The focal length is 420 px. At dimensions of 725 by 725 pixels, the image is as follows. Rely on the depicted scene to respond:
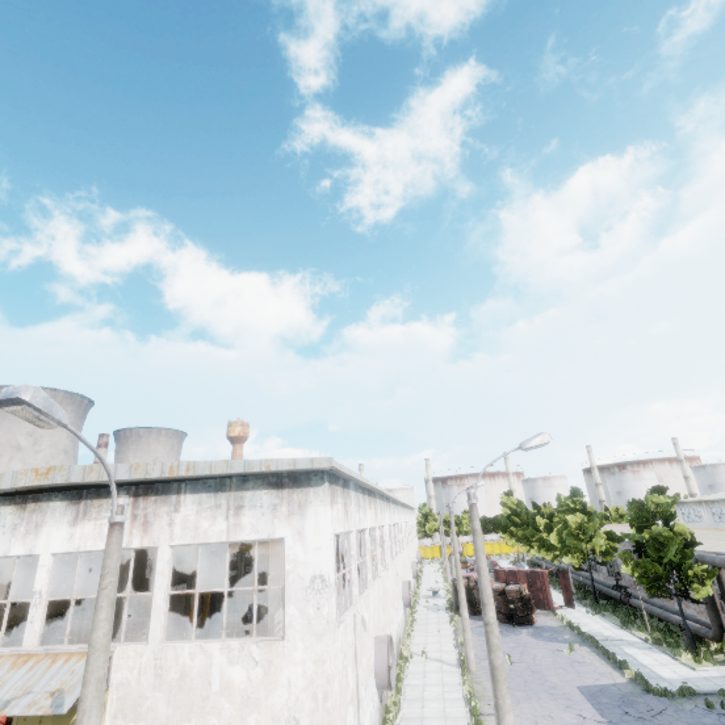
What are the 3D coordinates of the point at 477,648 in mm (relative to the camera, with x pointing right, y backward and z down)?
(7672, -28316, 19253)

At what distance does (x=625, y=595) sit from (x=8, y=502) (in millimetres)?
41387

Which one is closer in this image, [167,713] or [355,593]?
[167,713]

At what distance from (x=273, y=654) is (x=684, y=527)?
83.1 feet

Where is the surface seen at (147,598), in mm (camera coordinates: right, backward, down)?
(-14076, -27879, 15627)

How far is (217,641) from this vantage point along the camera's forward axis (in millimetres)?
12230

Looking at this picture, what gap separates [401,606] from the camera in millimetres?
33032

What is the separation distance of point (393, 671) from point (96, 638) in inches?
675

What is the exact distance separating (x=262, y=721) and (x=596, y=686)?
1854 centimetres

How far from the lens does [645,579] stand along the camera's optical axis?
25.1 m

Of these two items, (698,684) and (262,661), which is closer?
(262,661)

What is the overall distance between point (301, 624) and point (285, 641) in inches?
23.6

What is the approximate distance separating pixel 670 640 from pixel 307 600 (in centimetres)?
2715

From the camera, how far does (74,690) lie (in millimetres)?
11197

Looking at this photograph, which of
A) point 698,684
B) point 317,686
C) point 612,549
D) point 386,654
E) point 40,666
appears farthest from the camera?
point 612,549

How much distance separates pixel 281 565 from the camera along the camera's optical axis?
54.8 ft

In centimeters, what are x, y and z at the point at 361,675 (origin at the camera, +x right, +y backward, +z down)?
(-2, -1539, 1143)

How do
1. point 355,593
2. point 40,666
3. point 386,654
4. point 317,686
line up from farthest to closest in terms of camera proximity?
point 386,654
point 355,593
point 40,666
point 317,686

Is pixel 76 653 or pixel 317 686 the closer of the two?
pixel 317 686

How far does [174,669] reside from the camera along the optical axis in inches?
473

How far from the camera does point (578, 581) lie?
45.3 meters

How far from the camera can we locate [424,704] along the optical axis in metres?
20.4

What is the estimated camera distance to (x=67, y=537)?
1381 centimetres
